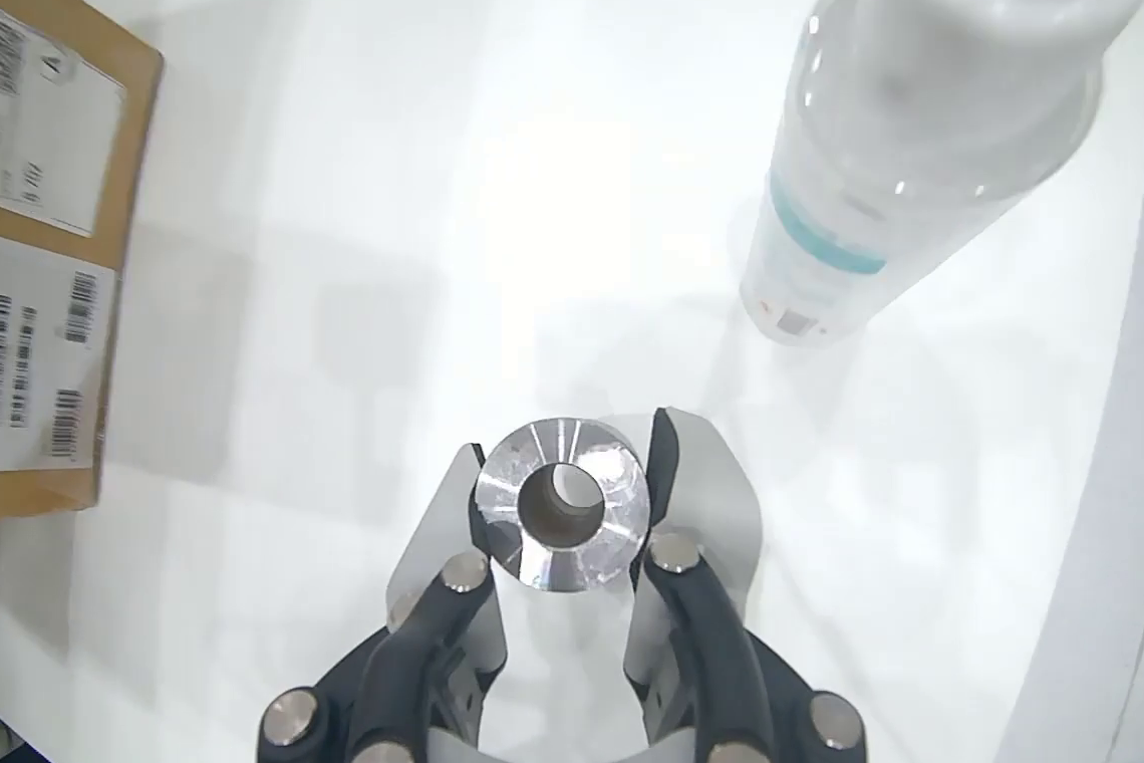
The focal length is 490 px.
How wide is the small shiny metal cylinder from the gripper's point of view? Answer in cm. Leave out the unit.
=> 3.5
